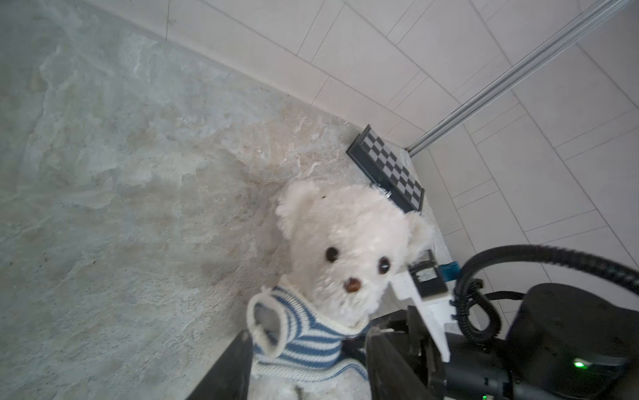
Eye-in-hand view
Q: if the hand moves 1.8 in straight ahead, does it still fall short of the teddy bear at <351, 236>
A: yep
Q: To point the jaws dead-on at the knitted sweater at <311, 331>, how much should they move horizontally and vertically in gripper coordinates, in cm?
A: 0.4 cm right, 7.7 cm down
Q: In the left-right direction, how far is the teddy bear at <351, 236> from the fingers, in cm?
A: 3.7 cm right
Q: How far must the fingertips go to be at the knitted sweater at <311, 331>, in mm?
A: approx. 100 mm
